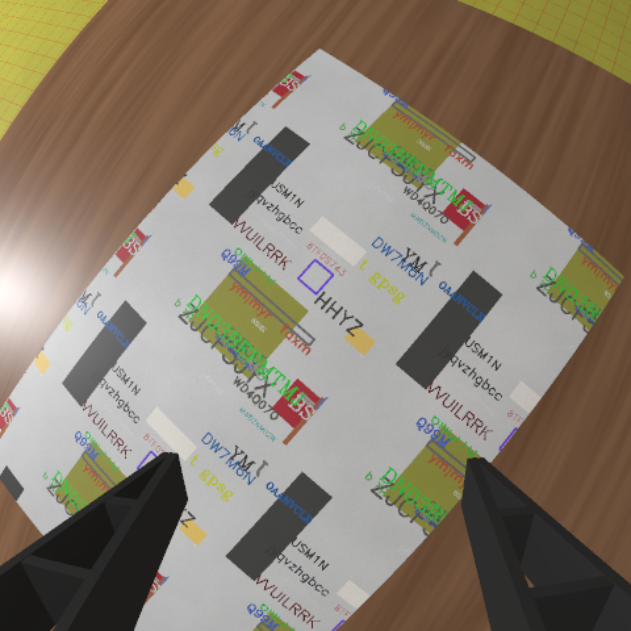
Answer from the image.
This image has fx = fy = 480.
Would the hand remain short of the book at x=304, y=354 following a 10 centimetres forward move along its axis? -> No
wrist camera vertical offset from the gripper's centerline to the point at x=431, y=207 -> Up: 6.0 centimetres
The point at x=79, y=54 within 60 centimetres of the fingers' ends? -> Yes
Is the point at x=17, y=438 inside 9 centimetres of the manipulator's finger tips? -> No
